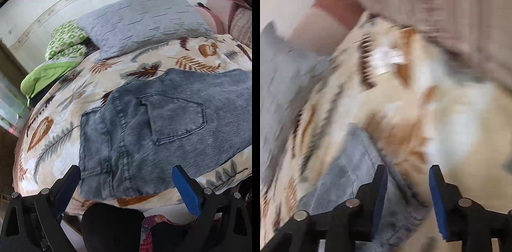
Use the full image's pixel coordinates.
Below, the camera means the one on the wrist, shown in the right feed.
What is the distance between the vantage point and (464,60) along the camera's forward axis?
0.186 metres

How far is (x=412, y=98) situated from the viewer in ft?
0.753

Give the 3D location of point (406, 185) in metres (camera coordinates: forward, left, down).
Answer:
(0.183, -0.021, 0.065)

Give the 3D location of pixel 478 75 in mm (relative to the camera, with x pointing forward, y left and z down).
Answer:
(165, -99, -55)

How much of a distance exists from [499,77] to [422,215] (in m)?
0.155

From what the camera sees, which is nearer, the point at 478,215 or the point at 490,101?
the point at 478,215

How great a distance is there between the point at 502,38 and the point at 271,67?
0.673 metres

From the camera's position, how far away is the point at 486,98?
0.151 meters

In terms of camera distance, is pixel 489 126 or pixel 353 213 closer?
pixel 353 213

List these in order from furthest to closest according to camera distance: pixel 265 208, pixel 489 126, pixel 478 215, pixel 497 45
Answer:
pixel 265 208 > pixel 489 126 > pixel 497 45 > pixel 478 215

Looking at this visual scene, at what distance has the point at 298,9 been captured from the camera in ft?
2.292

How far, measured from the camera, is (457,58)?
0.194 meters

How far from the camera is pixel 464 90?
0.172 m

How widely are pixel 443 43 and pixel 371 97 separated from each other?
0.150 m

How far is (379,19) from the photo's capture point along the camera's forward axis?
423 mm

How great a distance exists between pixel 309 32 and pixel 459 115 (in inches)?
27.49

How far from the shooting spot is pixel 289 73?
0.514 metres

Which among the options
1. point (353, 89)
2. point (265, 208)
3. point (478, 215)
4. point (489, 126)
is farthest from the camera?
point (265, 208)

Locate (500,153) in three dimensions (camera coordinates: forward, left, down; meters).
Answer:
(0.127, -0.097, 0.025)

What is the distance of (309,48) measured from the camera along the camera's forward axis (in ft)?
2.038

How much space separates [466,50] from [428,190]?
0.155 m

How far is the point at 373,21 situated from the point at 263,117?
0.512m

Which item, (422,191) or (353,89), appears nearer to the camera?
(422,191)
